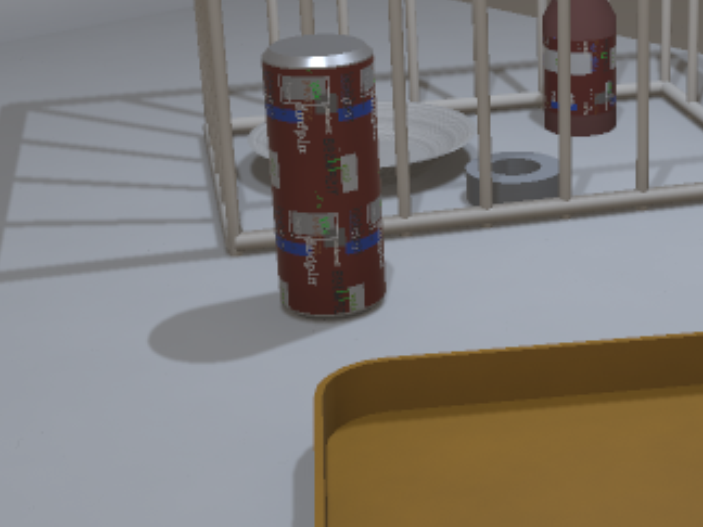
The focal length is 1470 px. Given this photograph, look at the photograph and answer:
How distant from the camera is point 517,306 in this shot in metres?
0.736

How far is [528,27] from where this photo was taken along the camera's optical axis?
1286 millimetres

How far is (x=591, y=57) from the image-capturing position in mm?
965

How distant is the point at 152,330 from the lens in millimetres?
740

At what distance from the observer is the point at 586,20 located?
37.66 inches

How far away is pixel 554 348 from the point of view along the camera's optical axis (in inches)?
24.78

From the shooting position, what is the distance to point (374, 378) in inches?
24.85

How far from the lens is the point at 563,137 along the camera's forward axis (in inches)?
32.46

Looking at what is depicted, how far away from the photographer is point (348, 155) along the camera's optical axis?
0.702 metres

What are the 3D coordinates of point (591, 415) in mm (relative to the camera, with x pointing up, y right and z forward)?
(-65, 102, 621)
